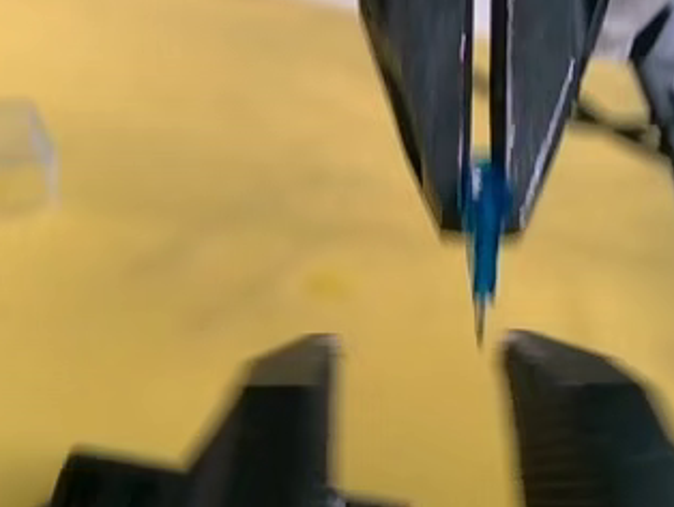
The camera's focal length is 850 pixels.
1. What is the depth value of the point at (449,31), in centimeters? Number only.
9.9
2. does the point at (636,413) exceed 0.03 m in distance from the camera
Yes.
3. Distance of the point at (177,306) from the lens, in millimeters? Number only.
281
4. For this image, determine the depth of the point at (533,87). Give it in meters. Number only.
0.097
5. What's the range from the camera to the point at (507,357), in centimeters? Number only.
9.5
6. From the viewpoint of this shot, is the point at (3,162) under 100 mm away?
No.
